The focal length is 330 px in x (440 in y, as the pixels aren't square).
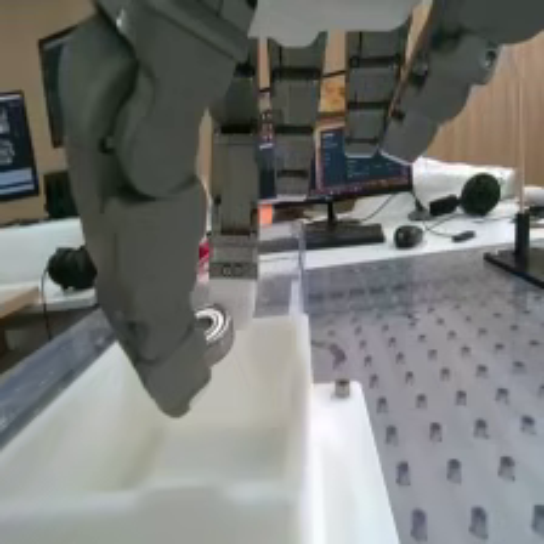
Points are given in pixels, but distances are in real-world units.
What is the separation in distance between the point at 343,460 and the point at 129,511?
105 mm

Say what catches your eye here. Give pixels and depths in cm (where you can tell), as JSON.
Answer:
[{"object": "white container", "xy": [248, 414], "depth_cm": 20.0}, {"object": "round metal bearing", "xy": [217, 329]}]

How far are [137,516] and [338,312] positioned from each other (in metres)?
0.28

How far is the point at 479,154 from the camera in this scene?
2452mm

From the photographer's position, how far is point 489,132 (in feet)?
7.98

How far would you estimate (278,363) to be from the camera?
0.610ft

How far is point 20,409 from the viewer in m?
0.27

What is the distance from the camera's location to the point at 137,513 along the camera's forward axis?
0.09m

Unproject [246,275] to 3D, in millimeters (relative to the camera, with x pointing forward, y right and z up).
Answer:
(147, -13, -2)

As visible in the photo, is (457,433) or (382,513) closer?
(382,513)

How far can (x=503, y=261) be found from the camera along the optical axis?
0.40 m

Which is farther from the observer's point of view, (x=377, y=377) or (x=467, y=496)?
(x=377, y=377)

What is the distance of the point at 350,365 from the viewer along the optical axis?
0.26 metres

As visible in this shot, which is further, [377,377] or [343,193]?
[343,193]

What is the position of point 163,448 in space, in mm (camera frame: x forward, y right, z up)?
(196, -66, -79)

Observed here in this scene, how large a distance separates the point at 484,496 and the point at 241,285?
12.8 cm

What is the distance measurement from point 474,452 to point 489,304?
0.615 feet

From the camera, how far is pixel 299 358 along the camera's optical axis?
15.8cm
